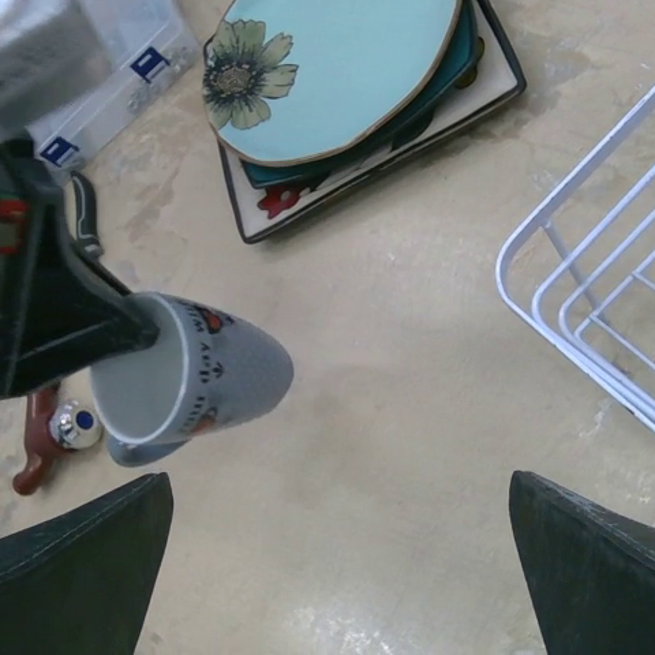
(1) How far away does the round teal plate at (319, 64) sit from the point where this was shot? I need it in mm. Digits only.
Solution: 411
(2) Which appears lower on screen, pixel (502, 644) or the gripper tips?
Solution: pixel (502, 644)
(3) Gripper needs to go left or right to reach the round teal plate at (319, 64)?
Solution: left
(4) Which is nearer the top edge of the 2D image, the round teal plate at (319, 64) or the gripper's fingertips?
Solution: the round teal plate at (319, 64)
